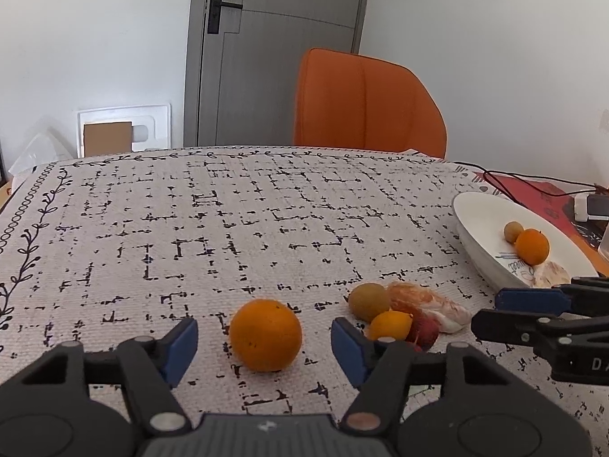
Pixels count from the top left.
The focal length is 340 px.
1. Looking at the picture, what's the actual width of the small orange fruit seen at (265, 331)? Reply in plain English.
3.5 centimetres, roughly.
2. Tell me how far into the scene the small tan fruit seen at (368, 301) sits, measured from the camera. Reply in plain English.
20.4 centimetres or so.
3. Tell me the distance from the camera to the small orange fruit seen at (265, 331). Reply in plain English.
Roughly 14.9 centimetres.
